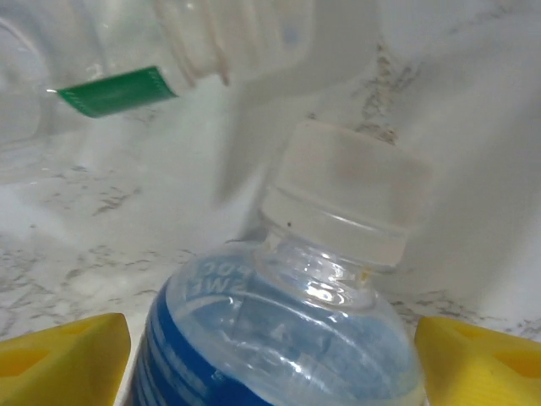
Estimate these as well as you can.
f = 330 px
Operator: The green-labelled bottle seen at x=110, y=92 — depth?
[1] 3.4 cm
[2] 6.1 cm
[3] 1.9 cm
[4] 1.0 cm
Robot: [2]
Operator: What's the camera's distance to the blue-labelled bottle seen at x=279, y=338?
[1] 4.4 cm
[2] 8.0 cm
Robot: [2]
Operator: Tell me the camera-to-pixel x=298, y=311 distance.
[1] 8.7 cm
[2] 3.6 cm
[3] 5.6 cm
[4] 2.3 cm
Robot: [1]
